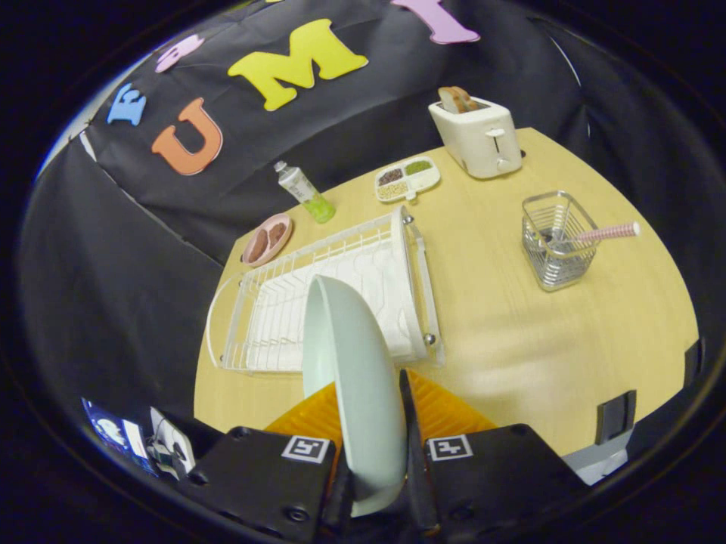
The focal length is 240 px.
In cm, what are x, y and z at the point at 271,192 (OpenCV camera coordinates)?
(-33.5, -33.1, 79.9)

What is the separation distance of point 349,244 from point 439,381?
0.34 metres

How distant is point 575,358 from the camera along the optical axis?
17.8cm

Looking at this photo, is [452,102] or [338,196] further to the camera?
[338,196]

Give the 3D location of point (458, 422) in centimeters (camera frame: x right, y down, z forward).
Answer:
(3.9, 7.3, 7.7)

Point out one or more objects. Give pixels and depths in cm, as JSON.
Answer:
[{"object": "black cloth wall", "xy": [361, 128], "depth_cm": 60.6}, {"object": "pale wood-grain worktop", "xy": [497, 325], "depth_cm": 26.3}]

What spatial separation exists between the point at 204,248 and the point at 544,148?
1313mm

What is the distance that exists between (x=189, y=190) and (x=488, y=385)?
111.4cm

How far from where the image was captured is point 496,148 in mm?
334

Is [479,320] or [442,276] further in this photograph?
[442,276]

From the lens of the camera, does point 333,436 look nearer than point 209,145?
Yes

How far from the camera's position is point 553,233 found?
26.1 cm

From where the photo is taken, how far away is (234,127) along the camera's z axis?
0.56 metres

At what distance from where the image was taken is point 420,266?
1.212 feet

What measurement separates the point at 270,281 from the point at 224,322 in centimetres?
24.0

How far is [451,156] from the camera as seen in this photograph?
0.52 m

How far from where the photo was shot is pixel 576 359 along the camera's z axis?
17.6 centimetres

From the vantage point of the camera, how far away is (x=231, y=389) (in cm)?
46.6
